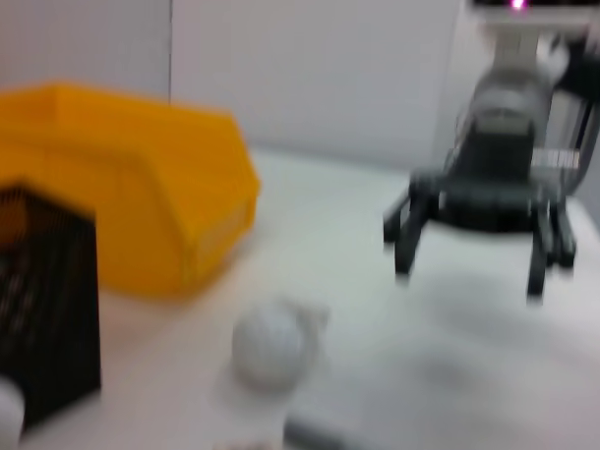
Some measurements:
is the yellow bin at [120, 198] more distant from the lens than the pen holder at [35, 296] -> yep
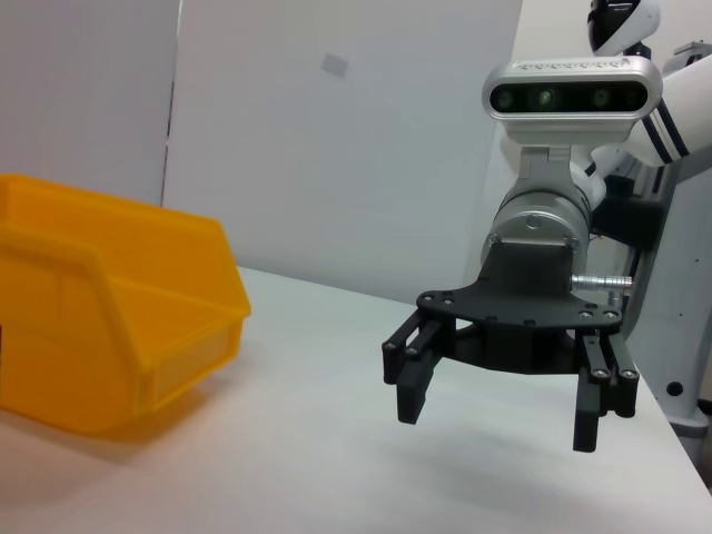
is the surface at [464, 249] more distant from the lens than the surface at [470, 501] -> yep
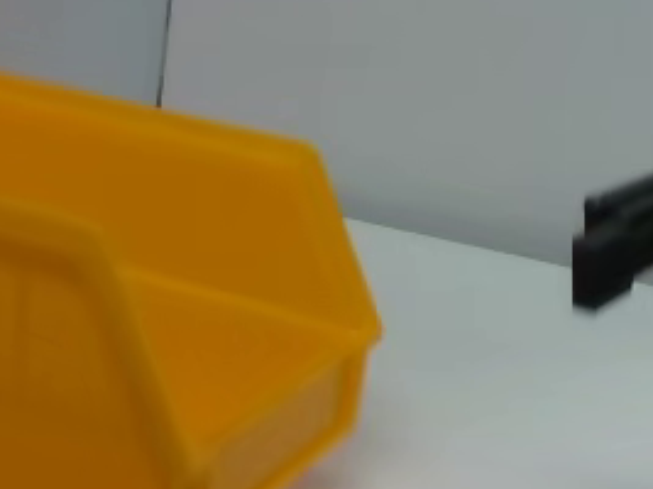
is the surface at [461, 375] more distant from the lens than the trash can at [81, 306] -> yep
